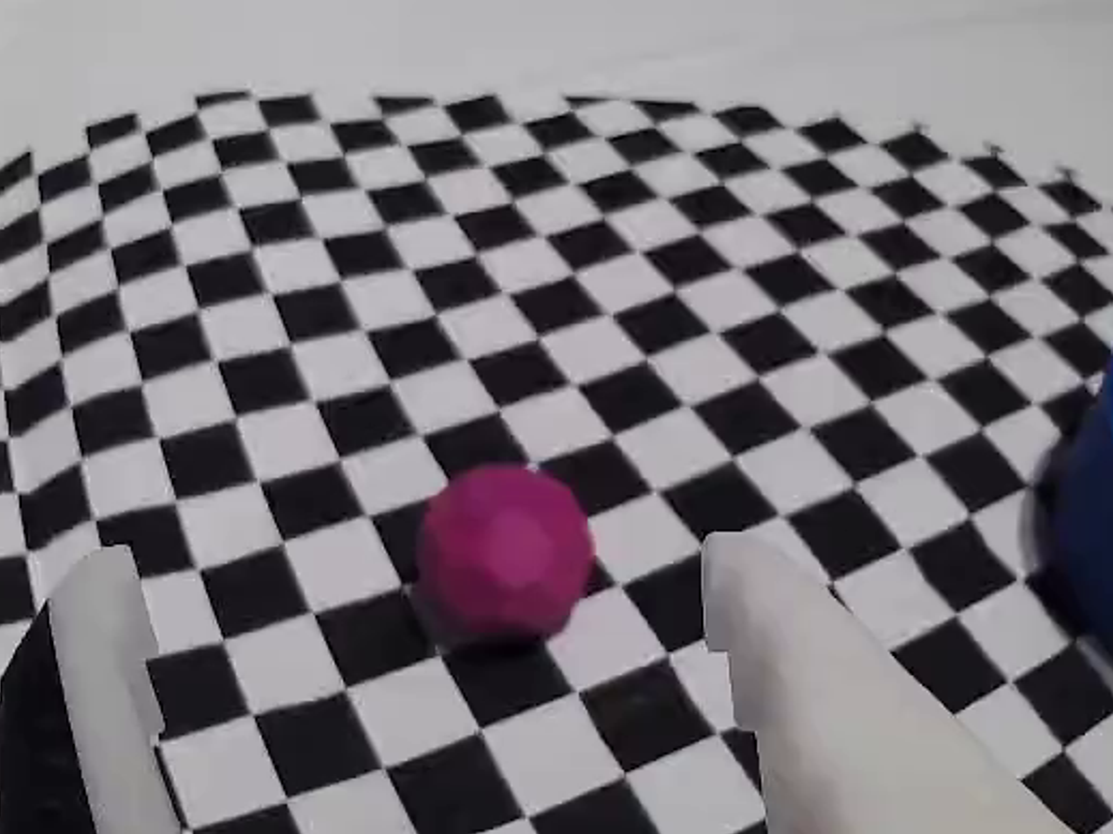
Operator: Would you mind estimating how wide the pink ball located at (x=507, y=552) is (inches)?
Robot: About 1.3 in.
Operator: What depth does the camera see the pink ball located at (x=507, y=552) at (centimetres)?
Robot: Looks like 21.0 cm.
